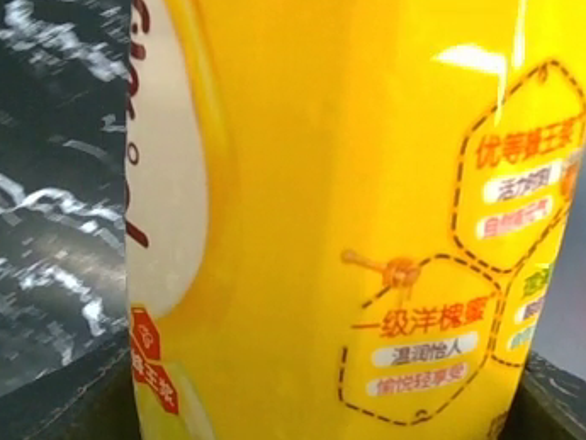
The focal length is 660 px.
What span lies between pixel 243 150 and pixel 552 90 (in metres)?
0.033

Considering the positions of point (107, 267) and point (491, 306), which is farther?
point (107, 267)

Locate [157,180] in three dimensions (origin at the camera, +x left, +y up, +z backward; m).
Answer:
(0.016, 0.004, -0.078)

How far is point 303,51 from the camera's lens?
0.064 meters

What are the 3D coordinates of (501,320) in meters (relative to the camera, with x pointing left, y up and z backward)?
(-0.026, -0.012, -0.080)

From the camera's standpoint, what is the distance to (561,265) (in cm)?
65.8

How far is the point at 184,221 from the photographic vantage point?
0.076 m

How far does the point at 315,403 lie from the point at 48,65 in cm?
45.1

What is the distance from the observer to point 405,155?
66 millimetres

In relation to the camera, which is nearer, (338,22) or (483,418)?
(338,22)

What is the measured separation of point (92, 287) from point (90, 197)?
63 millimetres

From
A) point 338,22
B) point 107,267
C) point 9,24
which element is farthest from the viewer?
point 9,24

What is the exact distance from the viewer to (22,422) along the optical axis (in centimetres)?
8.7

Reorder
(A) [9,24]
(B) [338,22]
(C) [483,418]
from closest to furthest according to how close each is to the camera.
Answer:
(B) [338,22], (C) [483,418], (A) [9,24]

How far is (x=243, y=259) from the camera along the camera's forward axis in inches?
2.87

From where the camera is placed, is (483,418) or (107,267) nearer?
(483,418)

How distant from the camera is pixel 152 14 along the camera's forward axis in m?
0.073

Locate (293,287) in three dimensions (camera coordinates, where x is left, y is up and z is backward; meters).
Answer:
(0.000, -0.007, -0.072)

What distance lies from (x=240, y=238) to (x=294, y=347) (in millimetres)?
14

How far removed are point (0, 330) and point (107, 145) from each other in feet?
0.489

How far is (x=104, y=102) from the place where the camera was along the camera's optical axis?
482mm

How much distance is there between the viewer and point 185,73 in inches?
2.79

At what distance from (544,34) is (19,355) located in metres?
0.373
